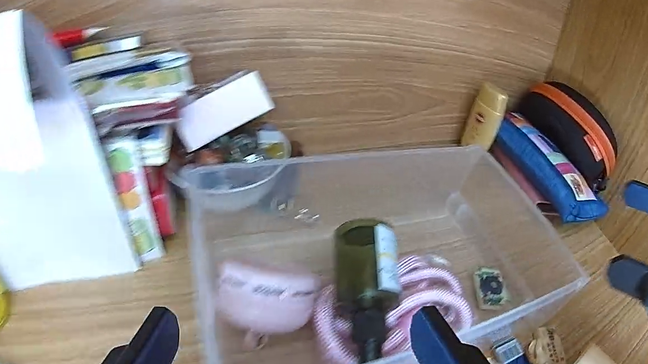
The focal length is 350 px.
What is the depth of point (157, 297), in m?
0.242
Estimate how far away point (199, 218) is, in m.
0.202
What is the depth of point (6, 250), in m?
0.197
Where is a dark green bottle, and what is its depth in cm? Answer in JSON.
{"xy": [366, 250], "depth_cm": 20.5}
